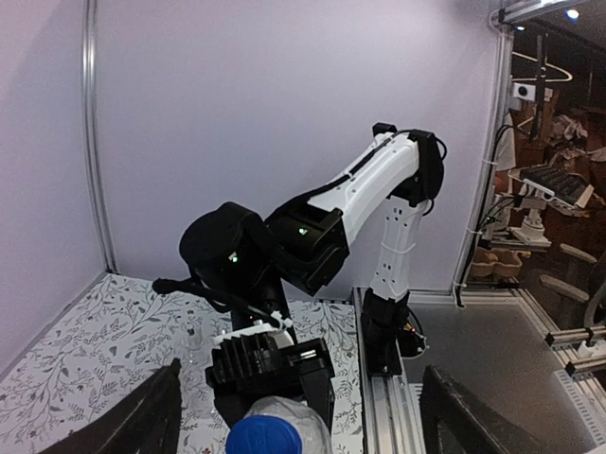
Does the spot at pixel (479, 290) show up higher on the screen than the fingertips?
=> Yes.
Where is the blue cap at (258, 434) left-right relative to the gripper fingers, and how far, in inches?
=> Left: 0.7 inches.
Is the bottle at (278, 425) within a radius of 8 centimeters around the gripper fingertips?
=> Yes.
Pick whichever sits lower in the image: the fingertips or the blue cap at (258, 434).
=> The blue cap at (258, 434).
